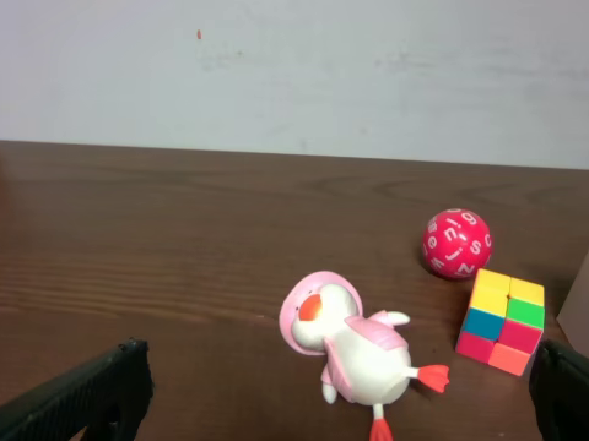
### Is it more than 20 cm from the camera to the spot at pixel (545, 27)? Write 1 for yes and 0 for no.
1

### Distance from camera: which is greater, the spot at pixel (250, 195) or the spot at pixel (79, 374)?
The spot at pixel (250, 195)

### Estimate depth: the spot at pixel (311, 105). Answer in cm.
56.7 cm

